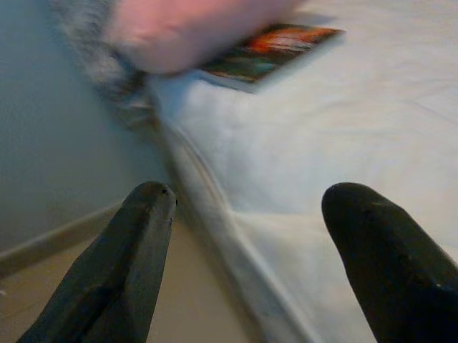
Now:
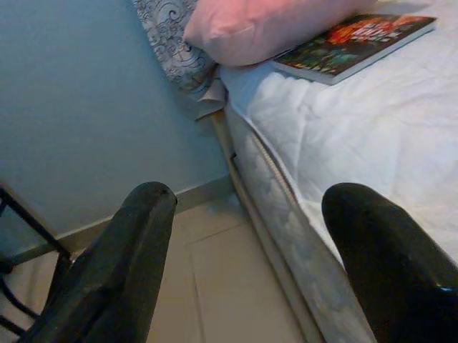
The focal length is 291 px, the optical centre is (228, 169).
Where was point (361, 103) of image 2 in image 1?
[280, 111]
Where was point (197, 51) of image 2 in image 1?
[120, 57]
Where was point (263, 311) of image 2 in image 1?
[212, 315]
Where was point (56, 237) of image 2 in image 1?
out of view
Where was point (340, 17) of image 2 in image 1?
[260, 26]
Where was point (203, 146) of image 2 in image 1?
[139, 153]
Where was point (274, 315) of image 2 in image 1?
[222, 317]
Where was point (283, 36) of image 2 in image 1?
[206, 44]
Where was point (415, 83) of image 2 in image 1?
[327, 92]
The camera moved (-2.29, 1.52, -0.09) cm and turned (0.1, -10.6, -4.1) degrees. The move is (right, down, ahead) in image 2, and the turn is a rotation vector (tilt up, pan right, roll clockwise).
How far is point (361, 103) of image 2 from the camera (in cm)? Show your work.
Match in image 1: (280, 111)
Lens distortion: small
Without the rotation = (280, 111) rotated by (-0.1, 10.6, 4.1) degrees = (342, 114)
Shift in x = 342 - 361 = -19 px
Pixels from centre = 342 - 228 = 114 px
Depth = (focal length * move right - pixels from centre * move ahead) / shift = (291 * (-2.29) - 114 * (-0.09)) / (-19) = (-666.39 - (-10.26)) / (-19) = -656.13 / (-19) = 34.5 cm
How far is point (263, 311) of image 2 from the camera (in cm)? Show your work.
Match in image 1: (212, 315)
Lens distortion: small
Without the rotation = (212, 315) rotated by (-0.1, 10.6, 4.1) degrees = (256, 317)
Shift in x = 256 - 263 = -7 px, too small to triangulate
Depth ≈ 79.1 cm
